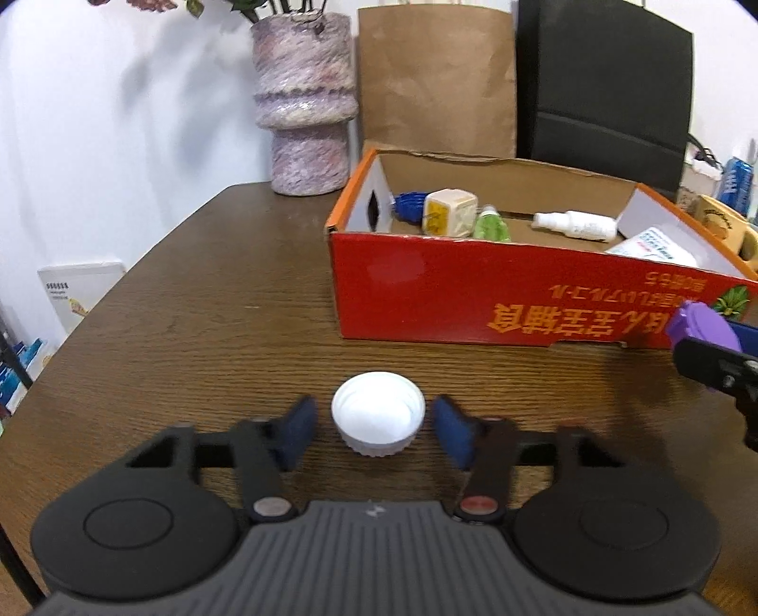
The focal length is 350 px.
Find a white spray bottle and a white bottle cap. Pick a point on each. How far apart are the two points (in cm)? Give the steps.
White spray bottle: at (576, 224), depth ≈ 31.9 cm
White bottle cap: at (378, 420), depth ≈ 14.5 cm
Gap across the image ≈ 25.1 cm
Depth gap = 31.9 - 14.5 = 17.4 cm
Total distance = √(gap across the image² + depth gap²) = √(25.1² + 17.4²) = 30.5 cm
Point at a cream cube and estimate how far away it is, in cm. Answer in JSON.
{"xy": [448, 212], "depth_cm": 29.2}
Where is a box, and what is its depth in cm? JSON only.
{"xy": [450, 294], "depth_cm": 18.3}
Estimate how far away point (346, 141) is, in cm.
43.1
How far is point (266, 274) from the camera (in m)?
0.277
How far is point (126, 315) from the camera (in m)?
0.236
